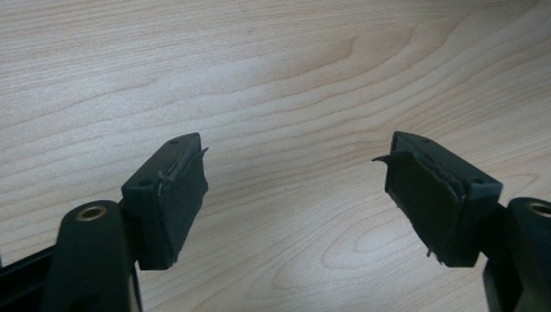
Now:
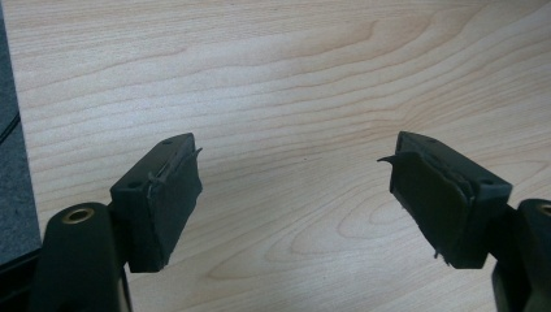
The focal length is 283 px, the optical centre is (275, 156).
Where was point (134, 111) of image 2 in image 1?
[104, 149]
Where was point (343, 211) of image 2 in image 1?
[327, 240]
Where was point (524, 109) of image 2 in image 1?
[511, 121]
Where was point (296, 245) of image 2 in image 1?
[279, 279]
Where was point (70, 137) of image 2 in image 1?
[37, 181]
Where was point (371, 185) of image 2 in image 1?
[355, 211]
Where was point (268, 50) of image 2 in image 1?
[243, 75]
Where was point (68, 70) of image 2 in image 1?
[32, 110]
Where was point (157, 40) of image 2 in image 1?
[126, 72]
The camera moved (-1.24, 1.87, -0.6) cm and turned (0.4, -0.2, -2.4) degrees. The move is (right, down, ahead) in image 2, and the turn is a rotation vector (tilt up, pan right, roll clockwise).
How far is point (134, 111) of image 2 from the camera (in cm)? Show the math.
Same point in image 1: (104, 149)
Lens distortion: small
Without the rotation = (104, 149) rotated by (-0.4, 0.2, 2.4) degrees = (106, 144)
Shift in y = 144 - 111 = 33 px
Pixels from centre = 144 - 156 = -12 px
Depth = (focal length * move down - pixels from centre * move ahead) / shift = (283 * 1.87 - (-12) * (-0.6)) / 33 = (529.21 - 7.2) / 33 = 522.01 / 33 = 15.8 cm
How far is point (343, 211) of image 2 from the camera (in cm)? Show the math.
Same point in image 1: (327, 240)
Lens distortion: small
Without the rotation = (327, 240) rotated by (-0.4, 0.2, 2.4) degrees = (325, 244)
Shift in y = 244 - 211 = 33 px
Pixels from centre = 244 - 156 = 88 px
Depth = (focal length * move down - pixels from centre * move ahead) / shift = (283 * 1.87 - 88 * (-0.6)) / 33 = (529.21 - (-52.8)) / 33 = 582.01 / 33 = 17.6 cm
